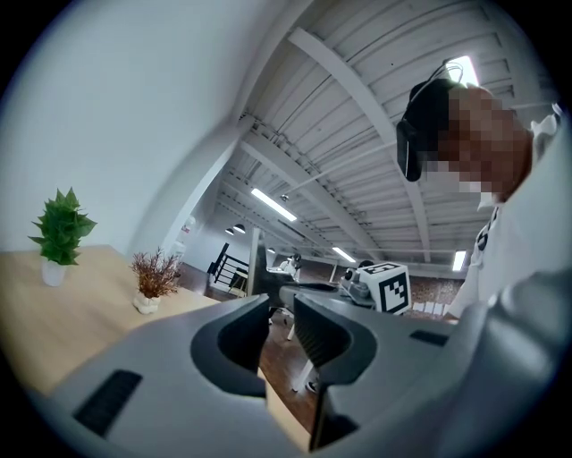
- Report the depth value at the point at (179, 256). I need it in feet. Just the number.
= 6.0
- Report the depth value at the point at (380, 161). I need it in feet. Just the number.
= 5.3
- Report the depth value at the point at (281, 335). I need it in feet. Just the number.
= 7.4
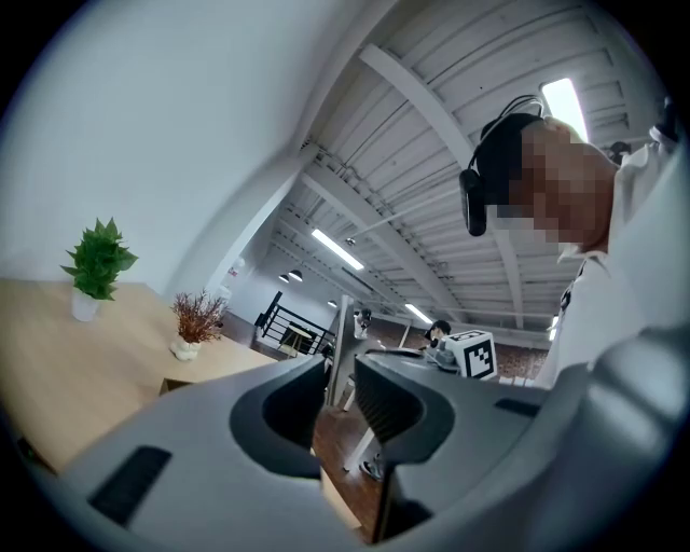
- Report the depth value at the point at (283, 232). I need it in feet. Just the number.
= 13.8
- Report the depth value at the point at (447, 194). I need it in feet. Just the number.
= 4.2
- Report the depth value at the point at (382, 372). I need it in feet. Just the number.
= 0.3
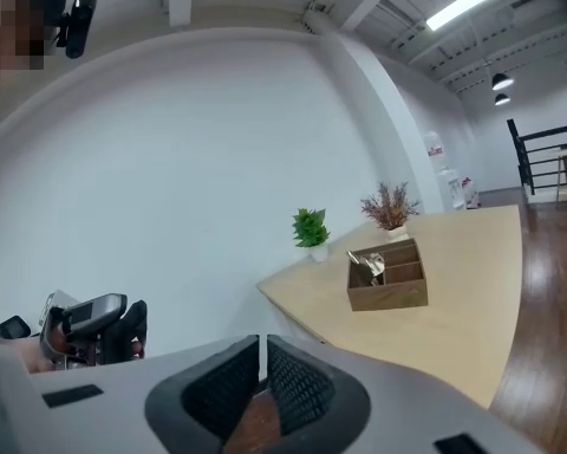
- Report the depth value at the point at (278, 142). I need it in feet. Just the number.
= 3.8
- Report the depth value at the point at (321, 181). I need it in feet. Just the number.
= 4.1
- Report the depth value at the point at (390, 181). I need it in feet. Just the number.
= 5.2
